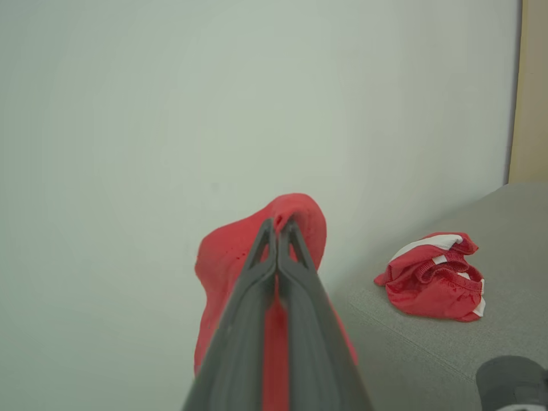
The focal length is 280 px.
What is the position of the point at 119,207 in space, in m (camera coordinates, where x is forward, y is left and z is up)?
(0.480, 0.270, -0.003)

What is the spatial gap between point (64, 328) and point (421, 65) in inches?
43.29

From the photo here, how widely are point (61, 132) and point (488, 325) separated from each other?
2.454 feet

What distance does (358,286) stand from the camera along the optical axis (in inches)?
23.65

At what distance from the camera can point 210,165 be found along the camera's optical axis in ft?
1.83

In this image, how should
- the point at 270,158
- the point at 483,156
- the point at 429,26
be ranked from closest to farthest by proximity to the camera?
1. the point at 270,158
2. the point at 429,26
3. the point at 483,156

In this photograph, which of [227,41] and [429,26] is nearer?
[227,41]

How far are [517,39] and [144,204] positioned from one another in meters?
1.65

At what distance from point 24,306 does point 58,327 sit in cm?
6.4

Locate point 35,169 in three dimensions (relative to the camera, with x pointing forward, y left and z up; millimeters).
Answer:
(411, 363, 55)

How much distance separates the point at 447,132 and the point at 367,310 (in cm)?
79.8

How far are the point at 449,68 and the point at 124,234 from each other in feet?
3.57

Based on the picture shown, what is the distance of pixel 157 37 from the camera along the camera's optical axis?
1.531 feet

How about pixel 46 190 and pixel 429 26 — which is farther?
pixel 429 26

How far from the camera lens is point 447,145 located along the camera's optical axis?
1015 mm

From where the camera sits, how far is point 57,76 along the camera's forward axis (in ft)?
1.33

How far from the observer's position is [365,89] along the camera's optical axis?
0.74 m

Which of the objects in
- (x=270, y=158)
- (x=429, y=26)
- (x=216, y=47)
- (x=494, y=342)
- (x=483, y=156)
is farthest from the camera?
(x=483, y=156)

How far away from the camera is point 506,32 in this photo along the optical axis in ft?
3.60

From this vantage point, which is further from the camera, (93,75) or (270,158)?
(270,158)

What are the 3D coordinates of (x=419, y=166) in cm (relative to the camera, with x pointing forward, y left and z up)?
(93.9, -50.2, 13.4)

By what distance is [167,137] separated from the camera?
0.51 metres

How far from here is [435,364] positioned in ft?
1.38
